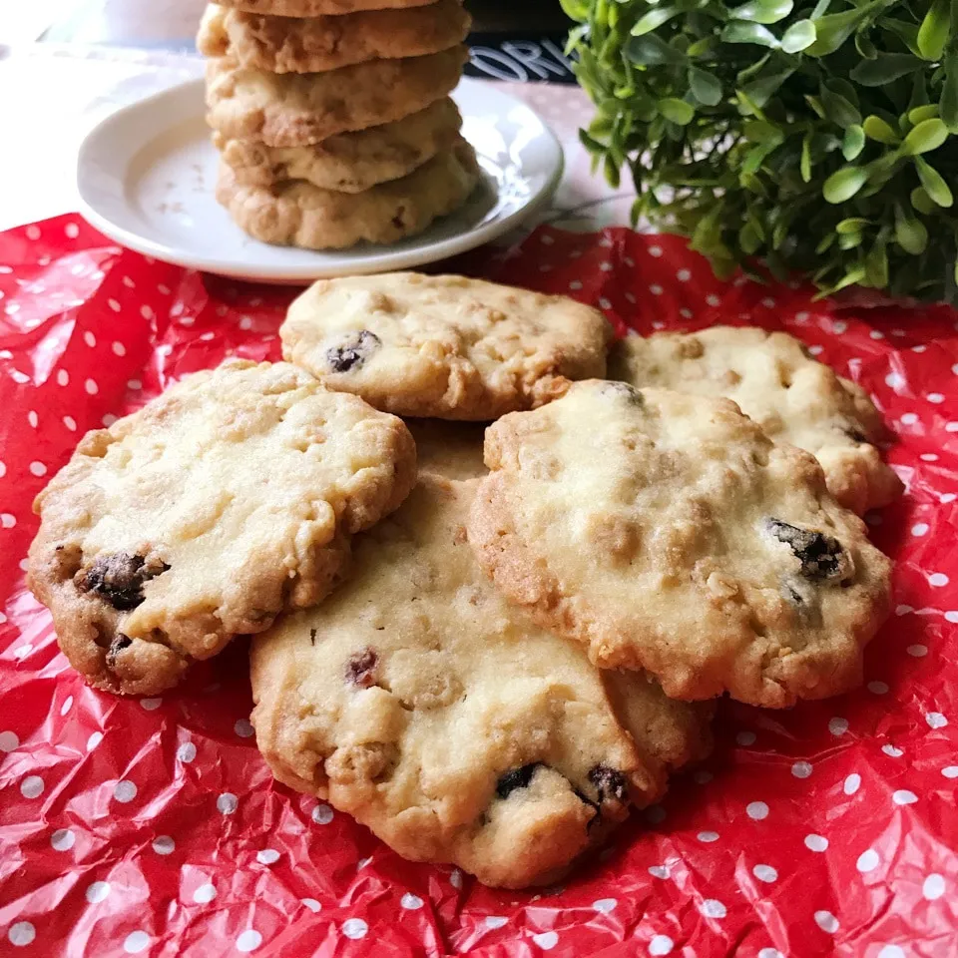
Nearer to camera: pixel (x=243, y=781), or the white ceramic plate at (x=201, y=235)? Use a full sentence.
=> The nearer to the camera, of pixel (x=243, y=781) and the white ceramic plate at (x=201, y=235), is pixel (x=243, y=781).
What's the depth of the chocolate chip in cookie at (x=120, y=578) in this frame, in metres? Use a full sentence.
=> The camera is separated from the chocolate chip in cookie at (x=120, y=578) by 0.284 m.
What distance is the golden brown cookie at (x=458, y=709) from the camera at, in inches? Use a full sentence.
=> The distance between the lens and the golden brown cookie at (x=458, y=709) is 10.7 in.
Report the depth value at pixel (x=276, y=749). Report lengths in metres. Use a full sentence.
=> The estimated depth of pixel (x=276, y=749) from the camera is 0.268 m.
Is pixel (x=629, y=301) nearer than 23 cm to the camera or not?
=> no
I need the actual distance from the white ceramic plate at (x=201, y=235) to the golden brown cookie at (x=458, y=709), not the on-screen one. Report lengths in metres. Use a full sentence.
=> The white ceramic plate at (x=201, y=235) and the golden brown cookie at (x=458, y=709) are 0.191 m apart.
